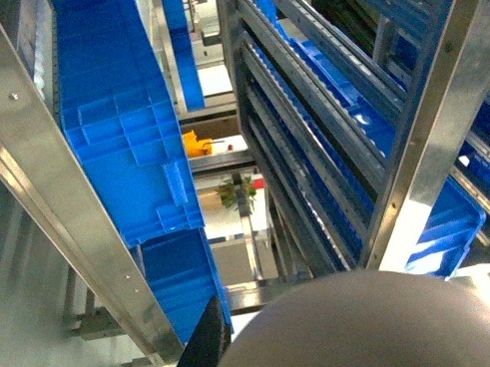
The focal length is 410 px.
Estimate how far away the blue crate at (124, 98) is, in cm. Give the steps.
Actual span ≈ 15.5 cm
Edge pixels: (61, 119), (166, 86)
Span in pixels = √((166 − 61)² + (119 − 86)²) = 110 px
Depth = focal length × actual span / span in pixels = 410 × 15.5 / 110 = 57.8 cm
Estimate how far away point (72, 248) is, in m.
0.64
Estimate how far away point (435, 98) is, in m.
0.50
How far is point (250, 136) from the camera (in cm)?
173.3
